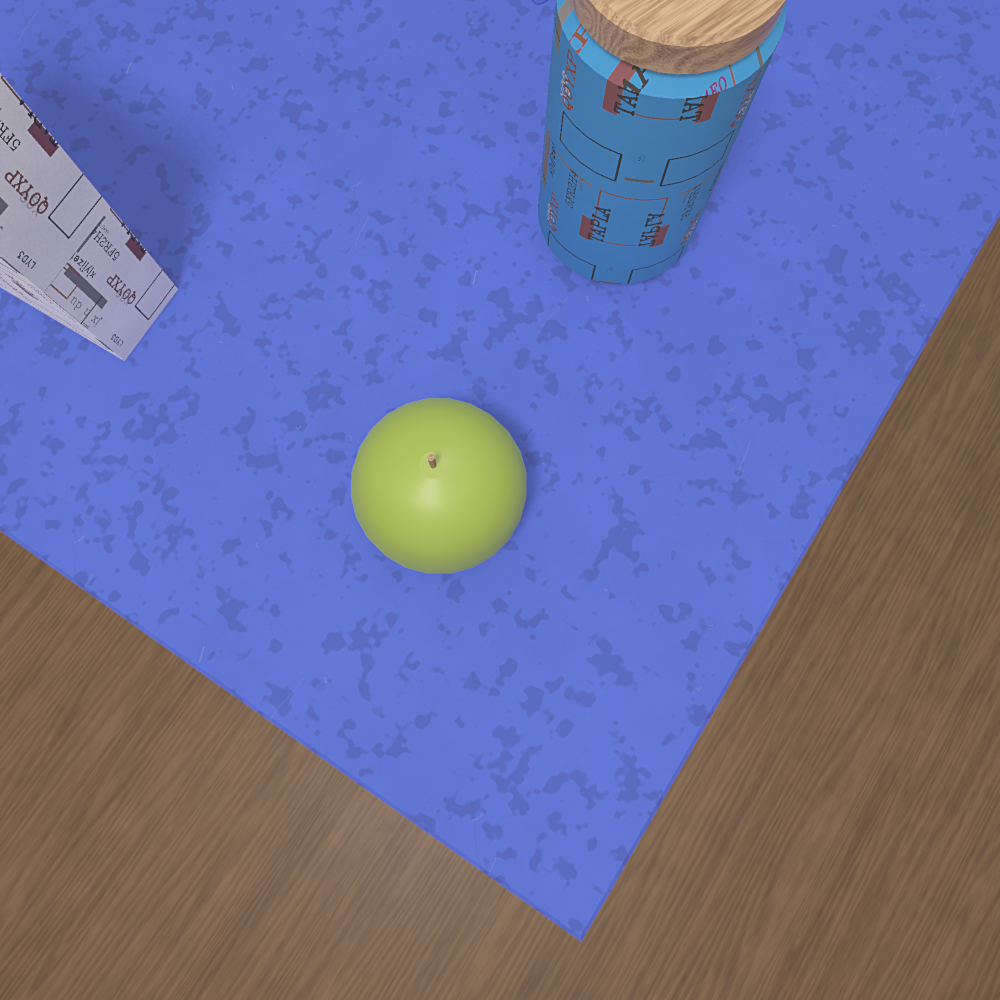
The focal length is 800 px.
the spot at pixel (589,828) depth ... 32.5 centimetres
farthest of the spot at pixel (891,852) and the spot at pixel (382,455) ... the spot at pixel (891,852)
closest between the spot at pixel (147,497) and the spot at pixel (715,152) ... the spot at pixel (715,152)
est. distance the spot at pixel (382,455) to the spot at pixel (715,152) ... 16.5 centimetres
